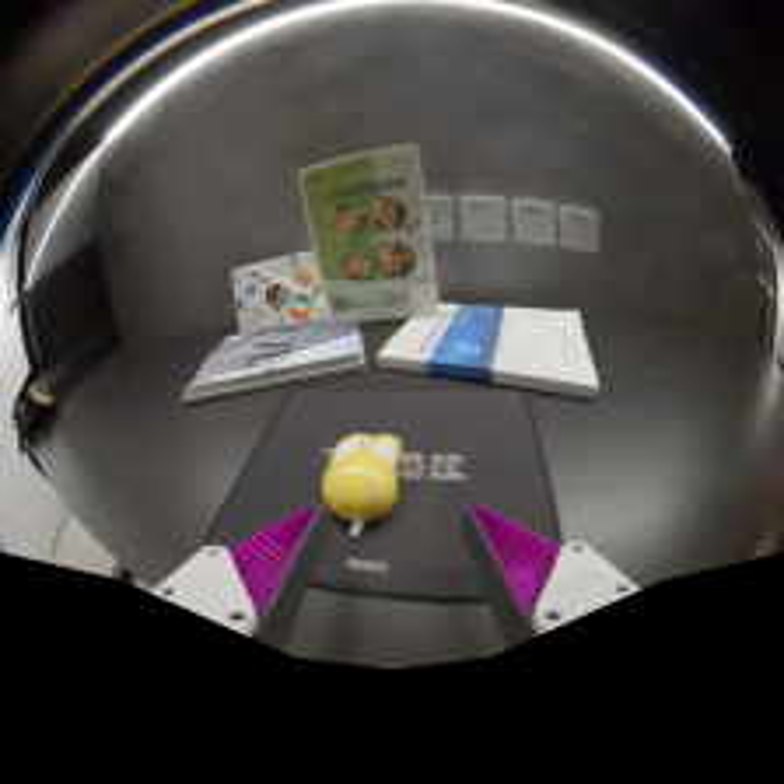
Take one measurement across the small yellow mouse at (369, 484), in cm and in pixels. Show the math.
Real size ~ 5.5 cm
Edge pixels: (323, 484), (397, 484)
Apparent size = 397 - 323 = 74 px
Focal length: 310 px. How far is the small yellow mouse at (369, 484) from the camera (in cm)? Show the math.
Distance = focal length * real size / apparent size = 310 * 5.5 / 74 = 23.0 cm
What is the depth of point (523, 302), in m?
0.570
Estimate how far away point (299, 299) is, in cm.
59.3
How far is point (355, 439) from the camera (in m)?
0.265
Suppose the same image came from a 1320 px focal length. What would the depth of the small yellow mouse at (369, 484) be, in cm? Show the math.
Distance = focal length * real size / apparent size = 1320 * 5.5 / 74 = 98.1 cm
